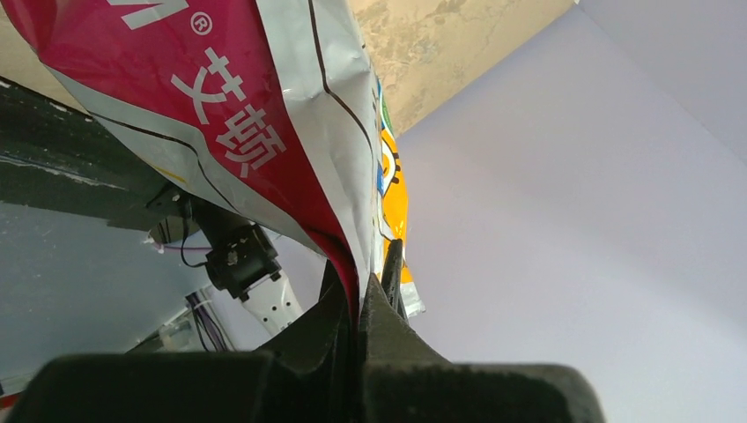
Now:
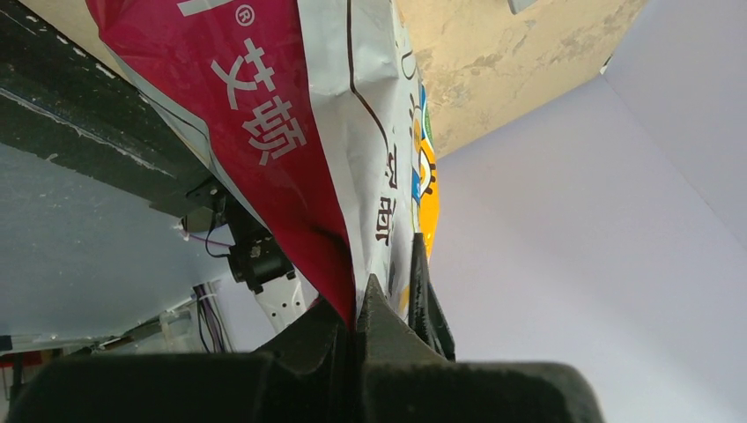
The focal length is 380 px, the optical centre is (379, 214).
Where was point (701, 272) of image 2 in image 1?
[705, 198]
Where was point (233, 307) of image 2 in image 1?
[230, 310]
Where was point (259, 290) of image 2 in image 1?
[244, 297]
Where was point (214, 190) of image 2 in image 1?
[176, 196]
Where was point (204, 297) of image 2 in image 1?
[199, 305]
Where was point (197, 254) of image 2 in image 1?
[179, 264]
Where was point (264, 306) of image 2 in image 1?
[254, 312]
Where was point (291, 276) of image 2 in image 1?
[275, 277]
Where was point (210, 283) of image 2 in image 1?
[203, 289]
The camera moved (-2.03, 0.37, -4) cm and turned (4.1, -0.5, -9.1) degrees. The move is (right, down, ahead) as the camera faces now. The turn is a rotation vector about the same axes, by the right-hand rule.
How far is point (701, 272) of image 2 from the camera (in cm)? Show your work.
In image 1: (705, 198)
Lens distortion: small
Without the rotation = (705, 198) rotated by (-4.1, 0.5, 9.1) degrees = (708, 278)
Shift in x = 708 - 701 = 7 px, too small to triangulate
Depth by eye: about 73.1 cm
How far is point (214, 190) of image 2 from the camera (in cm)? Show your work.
In image 1: (176, 196)
Lens distortion: small
Without the rotation = (176, 196) rotated by (-4.1, 0.5, 9.1) degrees = (184, 192)
Shift in x = 184 - 214 = -30 px
Pixels from centre = 184 - 379 = -195 px
Depth = (focal length * move right - pixels from centre * move ahead) / shift = (380 * (-2.03) - (-195) * (-4)) / (-30) = (-771.4 - 780) / (-30) = -1551.4 / (-30) = 51.7 cm
